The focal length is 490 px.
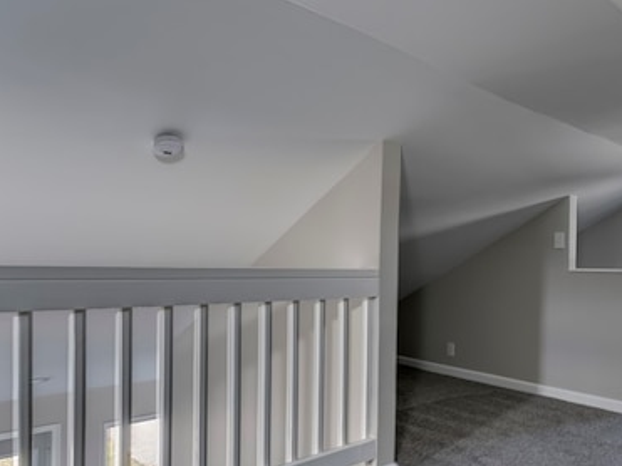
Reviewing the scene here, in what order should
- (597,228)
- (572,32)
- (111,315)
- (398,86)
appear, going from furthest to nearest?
(597,228), (111,315), (398,86), (572,32)

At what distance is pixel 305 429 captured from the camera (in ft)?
10.0

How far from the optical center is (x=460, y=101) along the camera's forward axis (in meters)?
2.30

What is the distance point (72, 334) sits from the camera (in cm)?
169

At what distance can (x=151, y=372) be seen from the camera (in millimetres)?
3848

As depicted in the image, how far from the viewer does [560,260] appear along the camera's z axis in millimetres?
3730

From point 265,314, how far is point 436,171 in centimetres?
139

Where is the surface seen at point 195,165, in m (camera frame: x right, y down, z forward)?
(-0.48, -0.29, 2.26)

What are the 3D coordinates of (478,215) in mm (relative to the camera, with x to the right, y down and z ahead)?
(1292, -133, 3626)

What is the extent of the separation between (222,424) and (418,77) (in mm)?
2484

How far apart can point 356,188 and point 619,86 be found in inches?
53.6

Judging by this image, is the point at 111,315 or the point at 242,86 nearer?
the point at 242,86

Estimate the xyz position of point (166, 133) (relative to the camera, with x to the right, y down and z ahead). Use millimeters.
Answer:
(-542, -381, 2050)

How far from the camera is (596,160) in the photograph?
128 inches

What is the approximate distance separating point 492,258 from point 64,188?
3.38 m

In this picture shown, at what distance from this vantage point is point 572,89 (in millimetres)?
2252

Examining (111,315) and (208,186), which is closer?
(208,186)

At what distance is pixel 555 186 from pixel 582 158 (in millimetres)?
399

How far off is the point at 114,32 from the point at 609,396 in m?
3.76

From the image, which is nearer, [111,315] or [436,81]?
[436,81]

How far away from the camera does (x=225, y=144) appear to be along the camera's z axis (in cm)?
220

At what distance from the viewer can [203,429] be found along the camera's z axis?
6.33 feet

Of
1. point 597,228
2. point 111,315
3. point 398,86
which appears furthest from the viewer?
point 597,228
